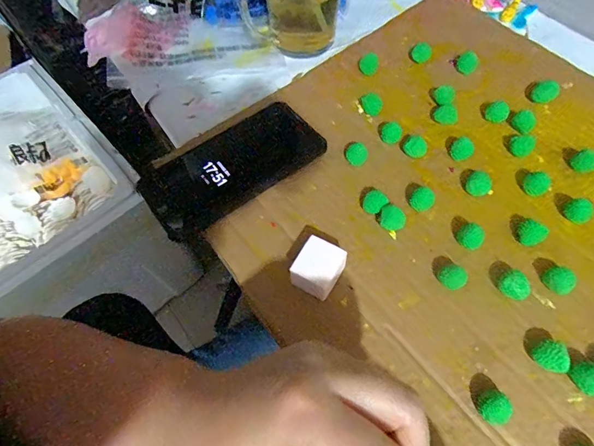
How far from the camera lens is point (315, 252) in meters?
0.278

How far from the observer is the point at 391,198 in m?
0.330

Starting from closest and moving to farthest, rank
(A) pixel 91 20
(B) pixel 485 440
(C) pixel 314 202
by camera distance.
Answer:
(B) pixel 485 440 < (C) pixel 314 202 < (A) pixel 91 20

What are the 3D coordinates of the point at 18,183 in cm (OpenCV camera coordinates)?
(-61.7, -8.8, 84.0)

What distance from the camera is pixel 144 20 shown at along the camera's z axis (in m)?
0.446

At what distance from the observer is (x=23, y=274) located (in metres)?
0.525

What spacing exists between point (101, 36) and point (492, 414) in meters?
0.548

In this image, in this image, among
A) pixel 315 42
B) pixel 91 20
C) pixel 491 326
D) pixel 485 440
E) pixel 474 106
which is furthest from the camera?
pixel 91 20

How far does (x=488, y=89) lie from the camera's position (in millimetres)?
387

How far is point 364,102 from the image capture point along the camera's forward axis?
0.378 m

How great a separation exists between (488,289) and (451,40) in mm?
288

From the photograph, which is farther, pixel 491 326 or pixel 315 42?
pixel 315 42

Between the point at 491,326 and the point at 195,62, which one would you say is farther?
the point at 195,62

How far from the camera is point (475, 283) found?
28.5cm

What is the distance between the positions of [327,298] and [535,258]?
165mm

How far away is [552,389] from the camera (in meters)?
0.249

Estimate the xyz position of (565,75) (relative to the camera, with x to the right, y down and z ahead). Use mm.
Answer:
(272, -150, 384)

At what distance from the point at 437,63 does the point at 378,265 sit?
247 mm

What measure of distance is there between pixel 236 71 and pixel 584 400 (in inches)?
16.66

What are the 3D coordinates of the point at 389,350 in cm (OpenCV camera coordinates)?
(6.5, 9.0, 26.7)

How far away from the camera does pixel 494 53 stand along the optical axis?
0.406m

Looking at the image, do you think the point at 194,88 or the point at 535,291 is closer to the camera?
the point at 535,291

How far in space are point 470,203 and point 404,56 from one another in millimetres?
190
